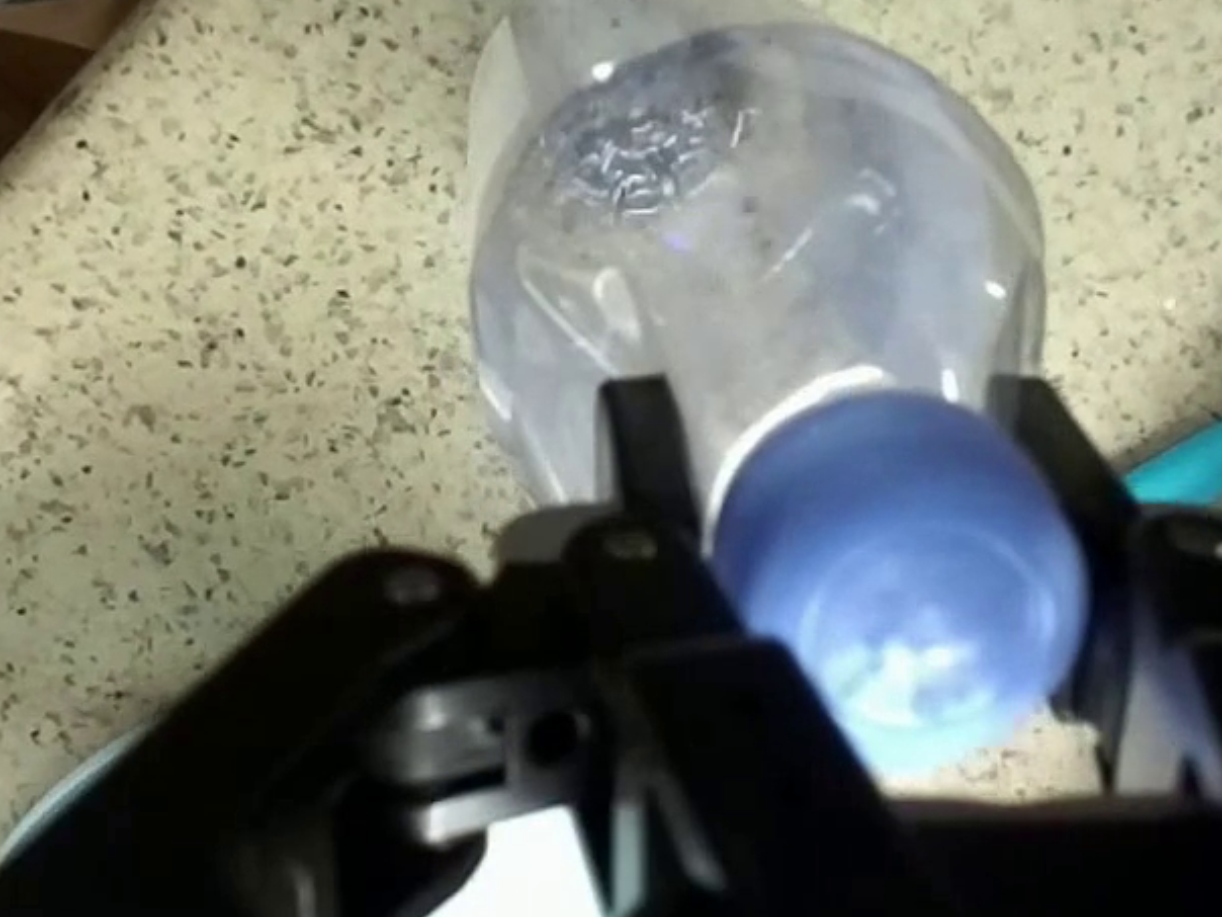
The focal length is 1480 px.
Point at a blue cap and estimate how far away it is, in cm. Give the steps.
Pixel: (897, 551)
Opposite edges: (787, 422), (1031, 708)
Span in the image = sqrt((1031 - 787)^2 + (708 - 422)^2) = 376 px
Physical span: about 3.5 cm
Depth = focal length * physical span / span in the image = 1480 * 3.5 / 376 = 13.8 cm
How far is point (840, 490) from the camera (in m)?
0.14
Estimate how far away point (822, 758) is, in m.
0.09
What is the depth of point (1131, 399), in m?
0.42
